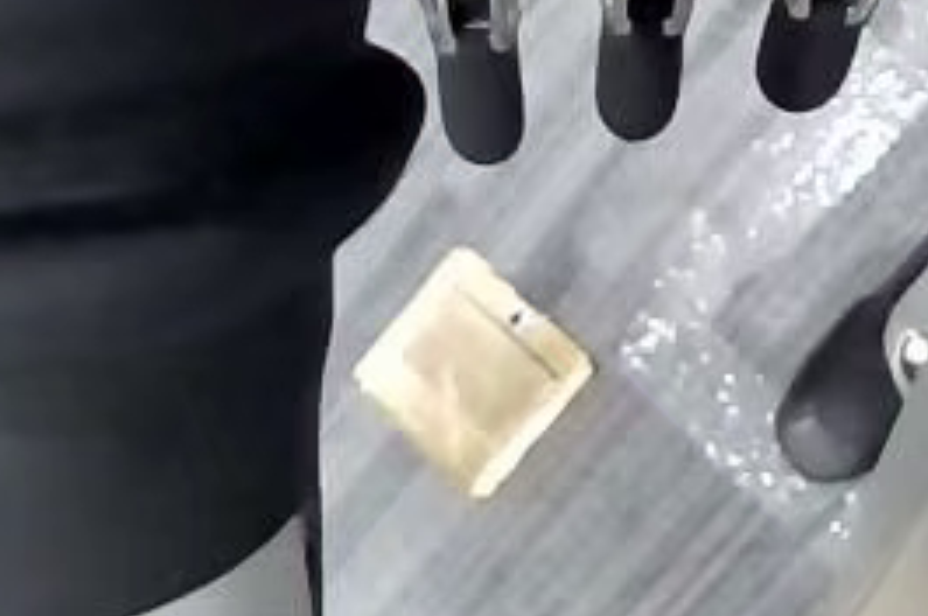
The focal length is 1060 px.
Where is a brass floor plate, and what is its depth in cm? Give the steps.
Location: (474, 369)
Edge pixels: (399, 313), (542, 437)
Apparent size = sqrt((542 - 399)^2 + (437 - 313)^2) = 189 px
Actual size ≈ 11.8 cm
Distance from the camera = focal length * actual size / apparent size = 1060 * 11.8 / 189 = 66.2 cm
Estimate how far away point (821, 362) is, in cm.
59.6
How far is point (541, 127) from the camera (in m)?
0.640
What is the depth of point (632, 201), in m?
0.628
